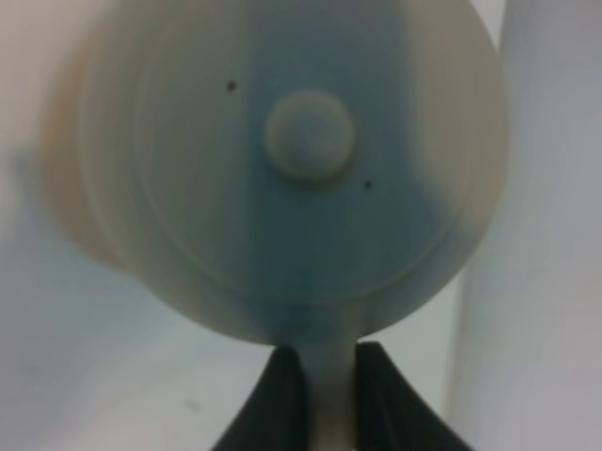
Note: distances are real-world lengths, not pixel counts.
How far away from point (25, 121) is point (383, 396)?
15.8 cm

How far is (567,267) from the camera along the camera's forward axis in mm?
394

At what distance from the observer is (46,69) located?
189 millimetres

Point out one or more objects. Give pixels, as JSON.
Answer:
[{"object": "brown teapot", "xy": [281, 178]}]

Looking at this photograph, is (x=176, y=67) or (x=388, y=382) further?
(x=176, y=67)

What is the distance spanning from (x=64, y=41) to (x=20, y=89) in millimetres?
21

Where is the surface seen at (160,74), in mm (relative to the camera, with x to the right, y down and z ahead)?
(-40, -43, 163)

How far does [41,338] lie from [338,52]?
164 millimetres

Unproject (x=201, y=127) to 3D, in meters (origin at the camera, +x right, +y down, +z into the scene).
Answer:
(-0.029, -0.028, 0.163)

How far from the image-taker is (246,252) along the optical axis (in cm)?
16.7

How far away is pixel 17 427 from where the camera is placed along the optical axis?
0.799ft

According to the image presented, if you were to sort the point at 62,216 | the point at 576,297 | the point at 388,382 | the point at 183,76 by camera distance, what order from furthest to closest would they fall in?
the point at 576,297
the point at 62,216
the point at 183,76
the point at 388,382

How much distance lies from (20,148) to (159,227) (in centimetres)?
6.7

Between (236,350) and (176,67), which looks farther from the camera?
(236,350)

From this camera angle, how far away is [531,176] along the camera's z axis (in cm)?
36.8

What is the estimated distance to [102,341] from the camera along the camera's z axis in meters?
0.25

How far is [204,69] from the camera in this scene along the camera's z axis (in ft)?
0.53

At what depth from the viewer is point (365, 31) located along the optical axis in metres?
0.16
